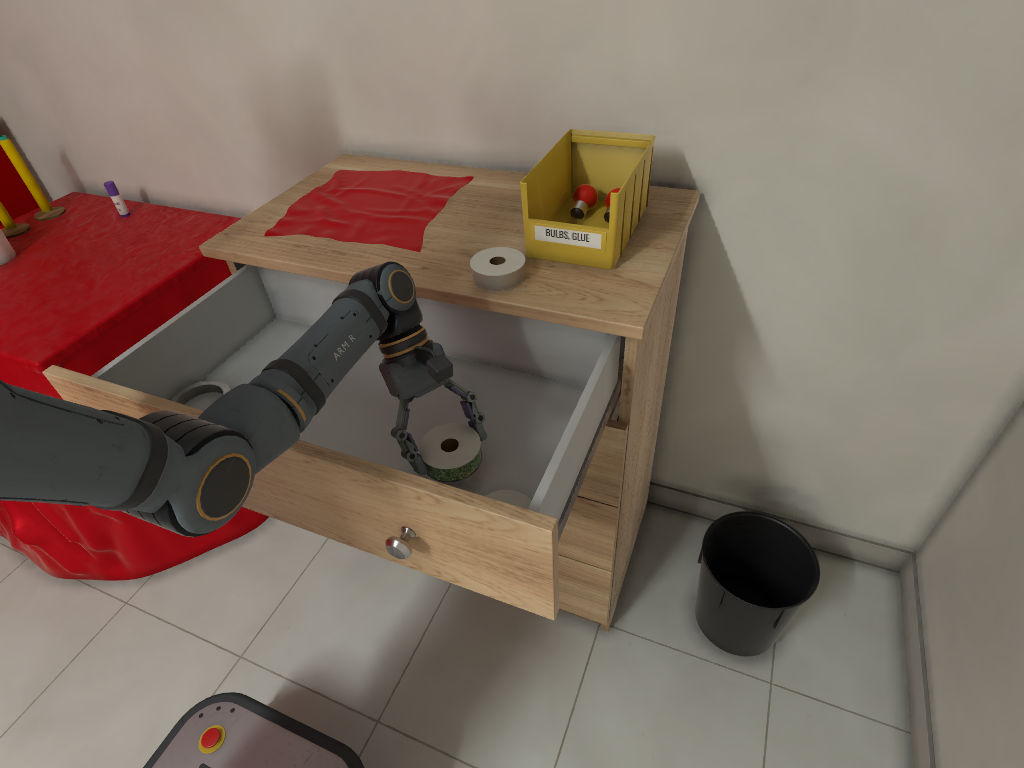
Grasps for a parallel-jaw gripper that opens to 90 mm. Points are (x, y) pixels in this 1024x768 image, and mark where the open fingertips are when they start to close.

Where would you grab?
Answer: [[469, 276], [527, 271]]

